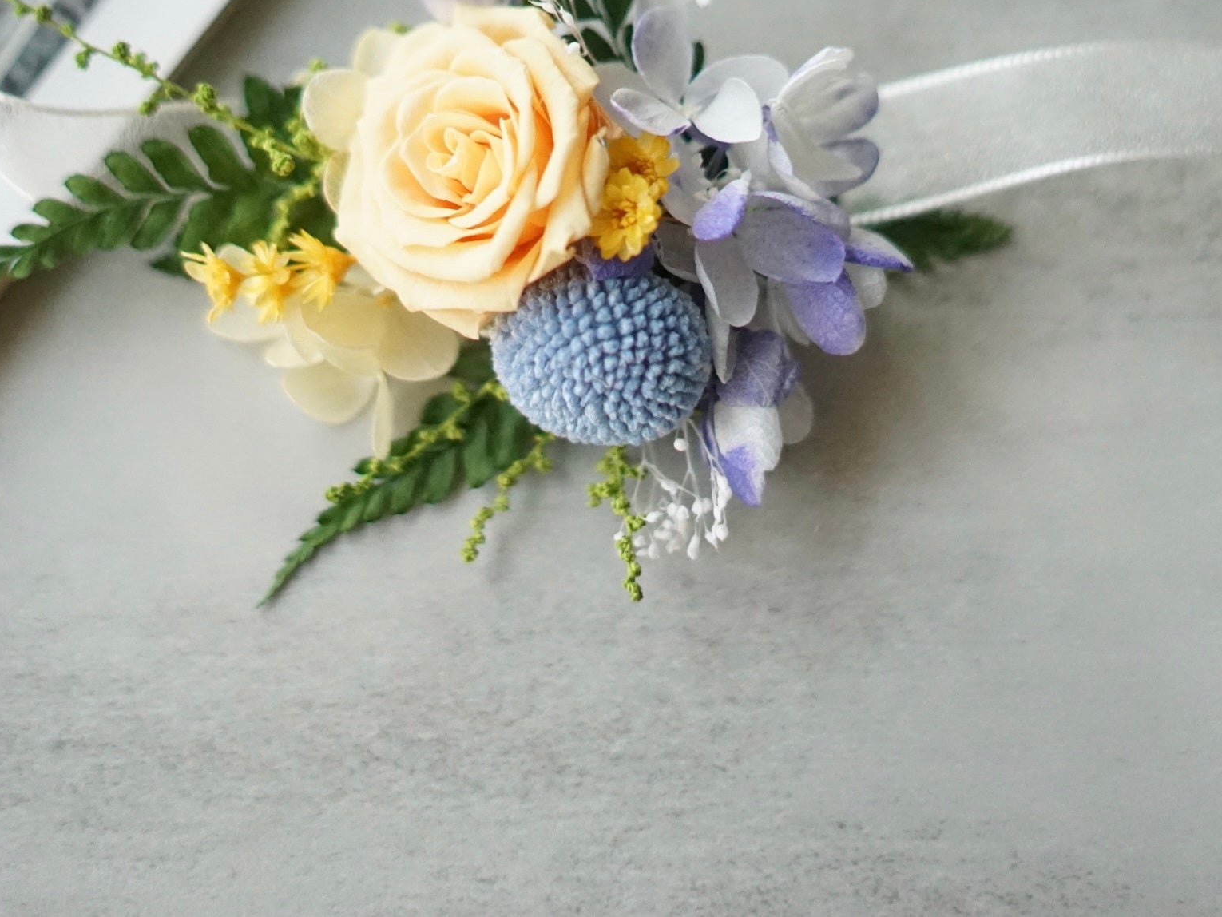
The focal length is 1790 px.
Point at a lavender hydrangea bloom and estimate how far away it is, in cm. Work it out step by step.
Location: (779, 258)
Endpoints: (664, 225), (906, 268)
Size in pixels = √((906 - 664)² + (268 - 225)²) = 246 px
Real size ≈ 3.5 cm
Distance = focal length × real size / size in pixels = 1790 × 3.5 / 246 = 25.5 cm
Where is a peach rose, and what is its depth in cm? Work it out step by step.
Location: (474, 164)
Endpoints: (425, 311), (525, 6)
Size in pixels = √((525 - 425)² + (311 - 6)²) = 321 px
Real size ≈ 4.3 cm
Distance = focal length × real size / size in pixels = 1790 × 4.3 / 321 = 24.0 cm
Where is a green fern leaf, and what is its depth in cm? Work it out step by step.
Location: (422, 467)
Endpoints: (259, 603), (514, 407)
Size in pixels = √((514 - 259)² + (603 - 407)²) = 322 px
Real size ≈ 5.1 cm
Distance = focal length × real size / size in pixels = 1790 × 5.1 / 322 = 28.4 cm
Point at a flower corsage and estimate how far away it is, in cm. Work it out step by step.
Location: (524, 221)
Endpoints: (68, 180), (1005, 237)
Size in pixels = √((1005 - 68)² + (237 - 180)²) = 939 px
Real size ≈ 13.5 cm
Distance = focal length × real size / size in pixels = 1790 × 13.5 / 939 = 25.7 cm
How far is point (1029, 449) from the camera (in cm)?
29.2
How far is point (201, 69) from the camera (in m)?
0.310
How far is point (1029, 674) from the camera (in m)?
0.284
